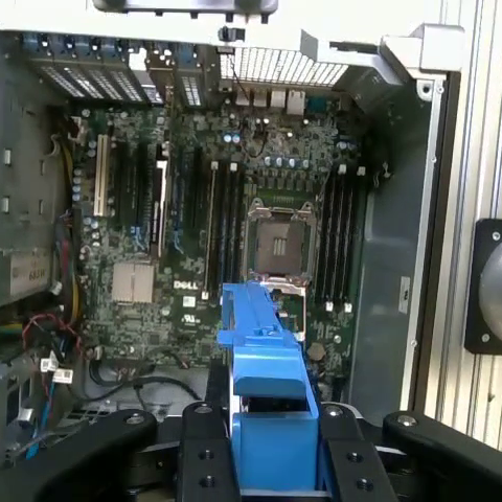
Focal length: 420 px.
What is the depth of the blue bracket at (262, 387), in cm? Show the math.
Real span: about 2.1 cm
Opposite edges: (233, 391), (309, 381)
Apparent span = sqrt((309 - 233)^2 + (391 - 381)^2) = 77 px
Distance = focal length * real span / apparent span = 420 * 2.1 / 77 = 11.5 cm
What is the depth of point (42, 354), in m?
0.412
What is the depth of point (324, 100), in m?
0.436
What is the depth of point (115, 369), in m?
0.467
